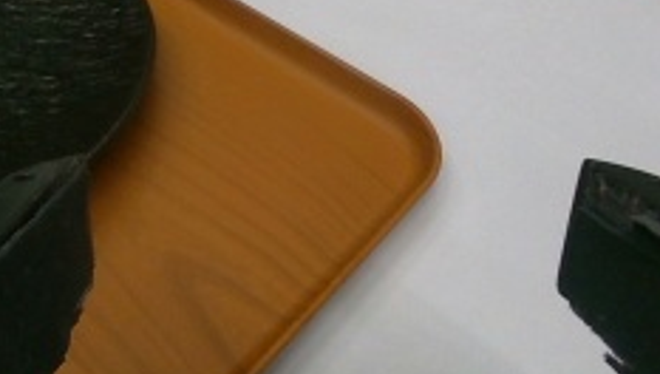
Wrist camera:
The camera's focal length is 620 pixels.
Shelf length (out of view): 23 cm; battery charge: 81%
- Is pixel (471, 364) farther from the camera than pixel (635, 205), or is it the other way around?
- Pixel (471, 364)
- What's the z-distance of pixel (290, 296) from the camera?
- Around 0.207 m
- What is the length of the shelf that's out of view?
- The shelf is given as 23 cm long.
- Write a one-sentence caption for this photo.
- Dark gripper fingers hover on either side of the rounded corner of a wood-grained tray on a white surface.
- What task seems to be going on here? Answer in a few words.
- Perhaps reaching for a tray's corner
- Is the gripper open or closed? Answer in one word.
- Open
